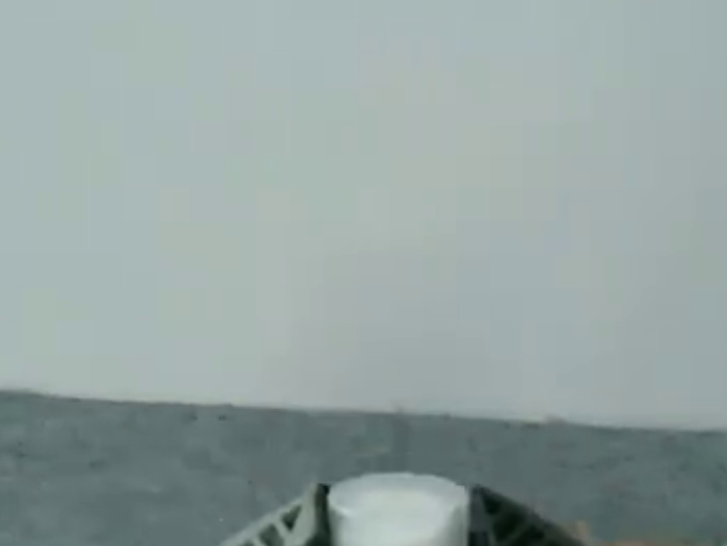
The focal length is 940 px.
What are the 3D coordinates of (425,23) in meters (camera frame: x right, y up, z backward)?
(0.028, 0.109, -0.427)

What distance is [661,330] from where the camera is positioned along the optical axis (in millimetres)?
515

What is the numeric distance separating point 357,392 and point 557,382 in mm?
116

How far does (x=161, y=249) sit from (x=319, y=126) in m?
0.103

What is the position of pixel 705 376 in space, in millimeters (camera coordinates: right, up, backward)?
(200, -60, -533)

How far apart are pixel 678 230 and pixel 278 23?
22.5cm

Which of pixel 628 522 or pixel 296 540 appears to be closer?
pixel 296 540

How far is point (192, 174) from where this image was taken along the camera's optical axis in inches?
18.18

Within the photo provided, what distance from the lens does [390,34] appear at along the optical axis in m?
0.428

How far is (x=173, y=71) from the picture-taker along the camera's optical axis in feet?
1.430

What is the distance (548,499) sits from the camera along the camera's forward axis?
48.3 centimetres

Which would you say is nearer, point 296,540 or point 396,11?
point 296,540

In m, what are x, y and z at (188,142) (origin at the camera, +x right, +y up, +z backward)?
(-0.080, 0.059, -0.453)

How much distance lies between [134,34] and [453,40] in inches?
5.42

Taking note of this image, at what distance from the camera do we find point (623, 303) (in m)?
0.505

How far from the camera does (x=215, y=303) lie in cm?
49.9

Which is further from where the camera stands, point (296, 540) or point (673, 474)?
point (673, 474)

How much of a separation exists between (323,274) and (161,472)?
12.7 centimetres

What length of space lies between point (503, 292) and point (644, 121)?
0.374 ft

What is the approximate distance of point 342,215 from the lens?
47.4cm

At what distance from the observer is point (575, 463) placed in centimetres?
50.8
